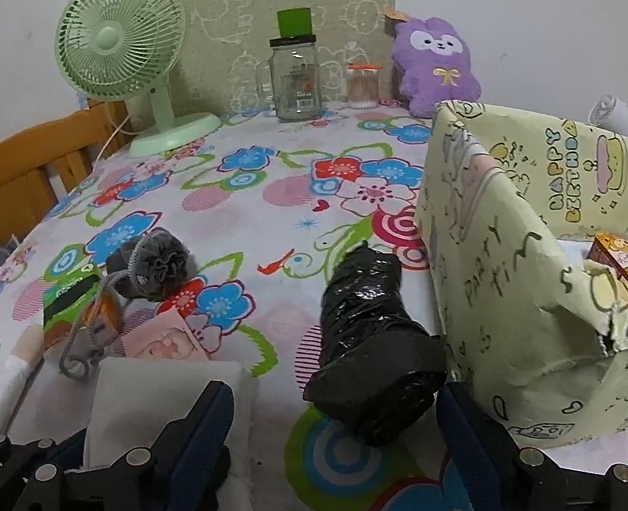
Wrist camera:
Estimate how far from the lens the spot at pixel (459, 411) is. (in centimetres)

8.8

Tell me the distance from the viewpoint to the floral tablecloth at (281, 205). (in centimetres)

29.8

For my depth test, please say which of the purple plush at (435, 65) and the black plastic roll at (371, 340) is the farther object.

purple plush

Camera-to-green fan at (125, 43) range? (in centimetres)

36.1

